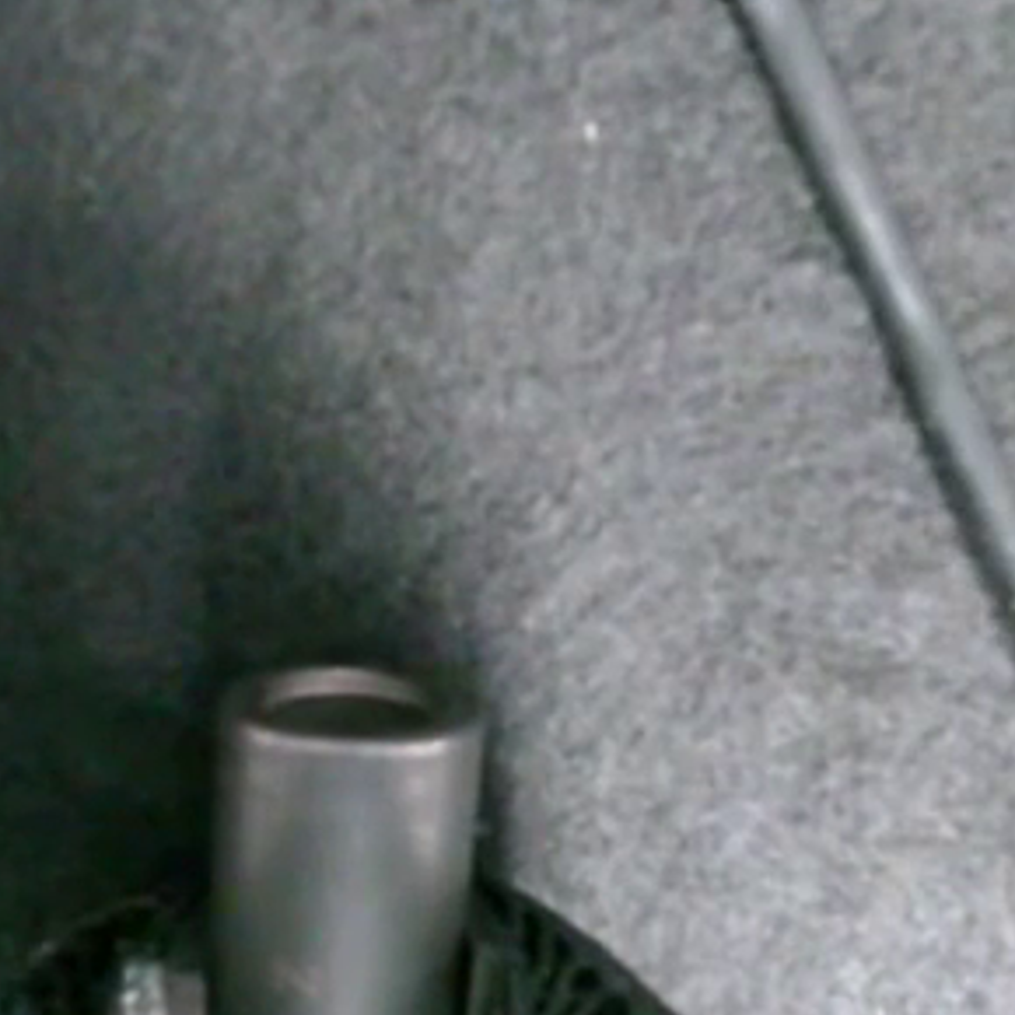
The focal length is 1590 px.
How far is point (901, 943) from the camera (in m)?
0.126
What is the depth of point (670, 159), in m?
0.108
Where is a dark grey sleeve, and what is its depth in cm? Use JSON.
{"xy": [341, 901], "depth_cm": 10.8}
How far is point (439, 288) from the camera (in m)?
0.110
